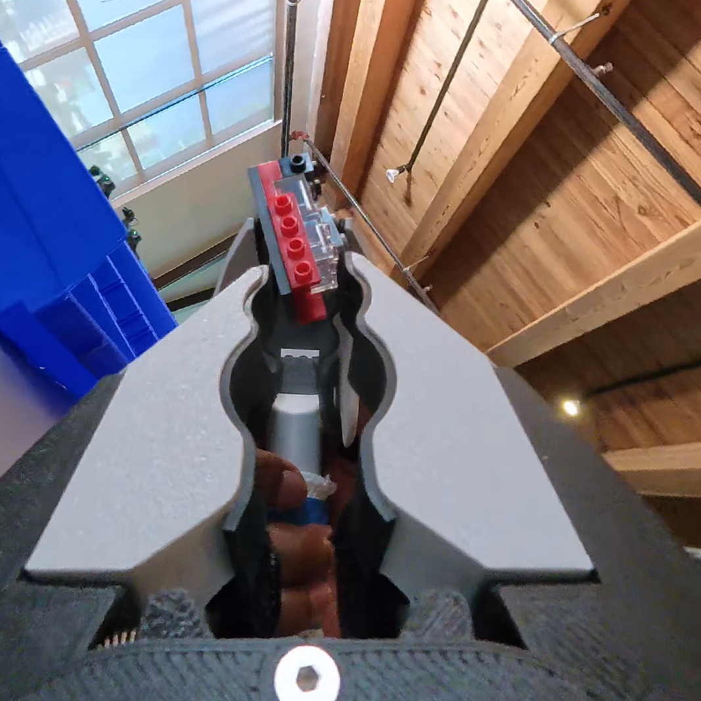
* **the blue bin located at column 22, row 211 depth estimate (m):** 0.340
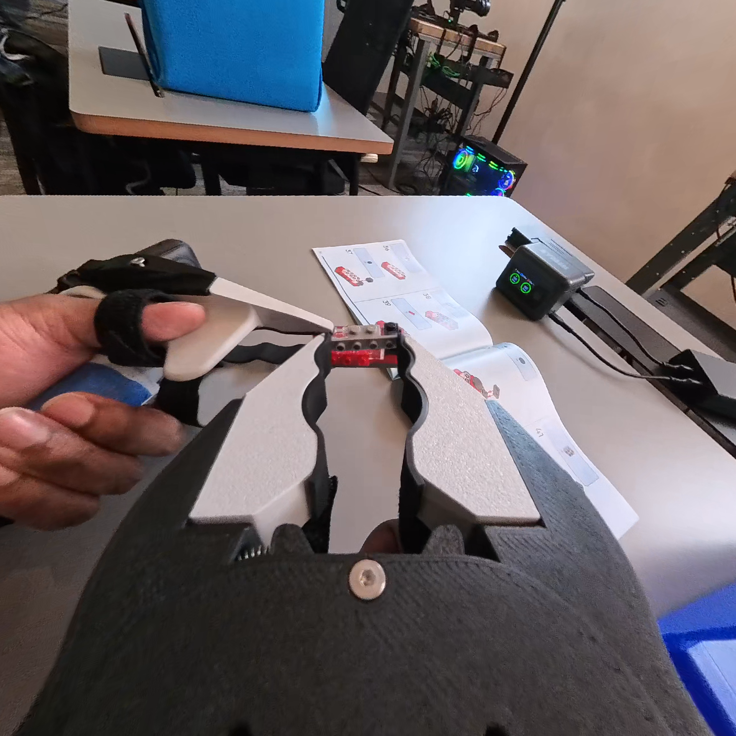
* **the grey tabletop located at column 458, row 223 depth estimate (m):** 0.495
